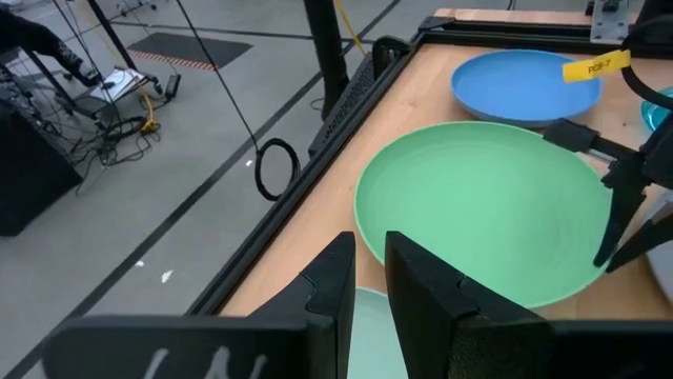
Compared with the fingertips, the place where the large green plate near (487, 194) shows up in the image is higher.
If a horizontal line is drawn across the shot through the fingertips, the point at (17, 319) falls below it.
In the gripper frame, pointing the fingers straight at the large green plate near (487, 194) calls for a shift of 154 mm to the right and 76 mm down.
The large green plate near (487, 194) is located 312 mm from the end effector's fingertips.
